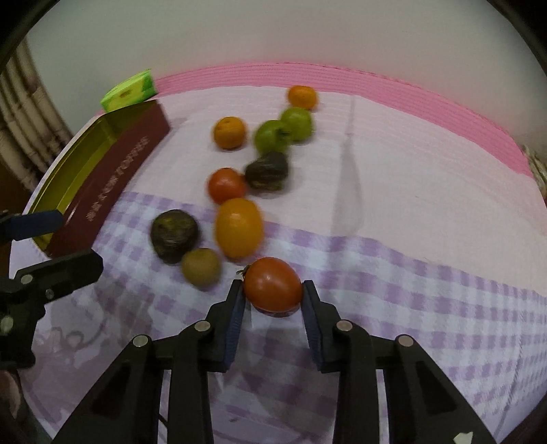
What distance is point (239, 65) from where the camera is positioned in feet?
1.158

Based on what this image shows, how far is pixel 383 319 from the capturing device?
113mm

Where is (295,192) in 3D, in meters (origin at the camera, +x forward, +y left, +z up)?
(0.169, -0.018, 0.032)

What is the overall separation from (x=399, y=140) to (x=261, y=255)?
8.04 inches

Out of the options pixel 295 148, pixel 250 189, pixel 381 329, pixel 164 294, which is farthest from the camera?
pixel 295 148

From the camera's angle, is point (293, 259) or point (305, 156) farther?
point (305, 156)

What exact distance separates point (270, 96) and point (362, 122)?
13.7 centimetres

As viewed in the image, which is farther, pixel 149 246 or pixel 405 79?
pixel 405 79

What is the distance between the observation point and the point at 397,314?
4.48 inches

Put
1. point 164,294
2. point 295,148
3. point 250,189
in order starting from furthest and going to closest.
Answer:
point 295,148
point 250,189
point 164,294

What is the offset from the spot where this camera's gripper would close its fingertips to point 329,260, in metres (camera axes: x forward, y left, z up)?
(0.010, -0.038, 0.017)

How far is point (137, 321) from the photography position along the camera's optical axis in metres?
0.125

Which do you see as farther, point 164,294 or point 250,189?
point 250,189

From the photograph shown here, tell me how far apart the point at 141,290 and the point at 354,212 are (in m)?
0.177

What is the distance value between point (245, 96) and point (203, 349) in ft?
1.042

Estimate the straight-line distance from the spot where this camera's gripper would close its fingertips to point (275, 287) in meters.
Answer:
0.028

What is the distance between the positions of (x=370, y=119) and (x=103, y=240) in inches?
13.17

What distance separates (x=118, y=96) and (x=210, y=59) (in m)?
0.233

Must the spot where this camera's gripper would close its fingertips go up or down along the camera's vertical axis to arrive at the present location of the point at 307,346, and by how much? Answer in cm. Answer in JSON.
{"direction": "down", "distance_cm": 3.3}

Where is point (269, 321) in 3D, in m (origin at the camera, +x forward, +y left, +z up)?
(0.123, 0.002, -0.056)

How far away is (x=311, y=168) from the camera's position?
0.180 meters

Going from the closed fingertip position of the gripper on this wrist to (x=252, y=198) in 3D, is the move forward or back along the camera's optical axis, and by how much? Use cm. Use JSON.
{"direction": "forward", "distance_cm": 4.0}

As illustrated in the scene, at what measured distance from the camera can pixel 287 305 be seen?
10.4cm

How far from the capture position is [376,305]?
11.6cm

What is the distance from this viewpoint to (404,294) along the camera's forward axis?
121 mm

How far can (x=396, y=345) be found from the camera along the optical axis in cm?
6.2

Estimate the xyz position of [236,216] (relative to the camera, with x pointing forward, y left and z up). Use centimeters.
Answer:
(12.7, 2.2, 1.0)
